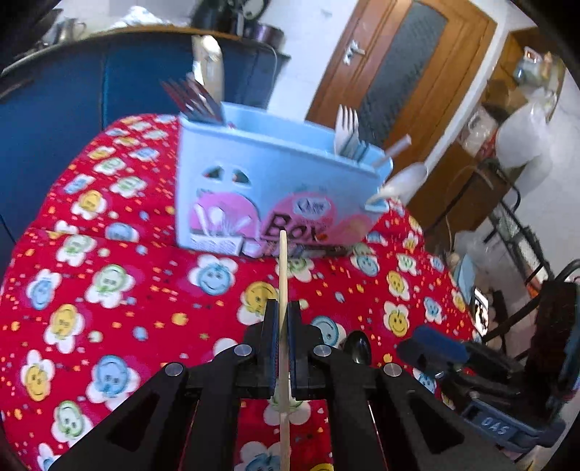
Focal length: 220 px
i need the depth for the light blue utensil box at (276, 181)
0.143 m

Estimate the camera's range to the point at (229, 371).
0.067 m

So how far away from us is the single wooden chopstick at (283, 275) in this picture?
0.131 m

depth from camera for the point at (368, 127)
1.247 m

